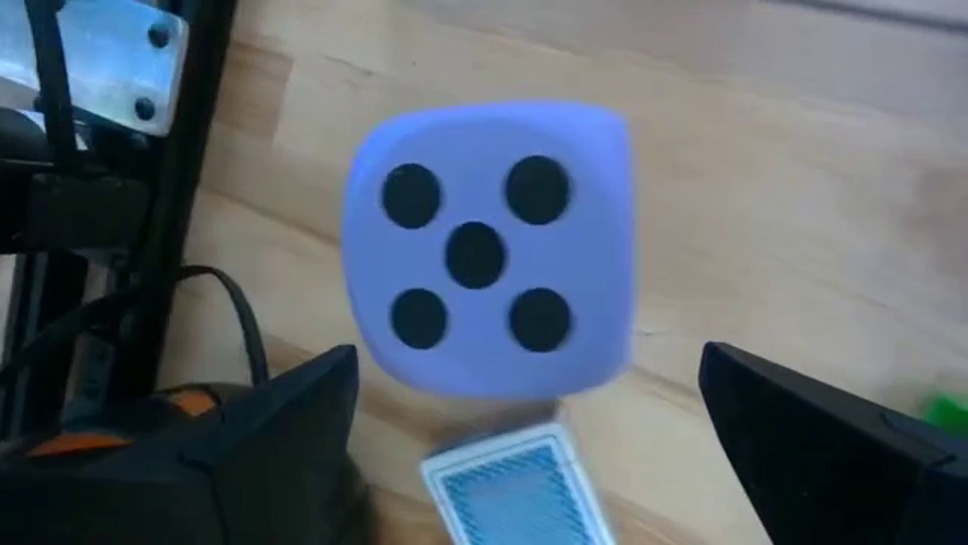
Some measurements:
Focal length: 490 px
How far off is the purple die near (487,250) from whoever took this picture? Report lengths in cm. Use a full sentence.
Seen from the camera, the purple die near (487,250) lies at a depth of 12.5 centimeters.
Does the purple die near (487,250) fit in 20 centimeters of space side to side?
Yep.
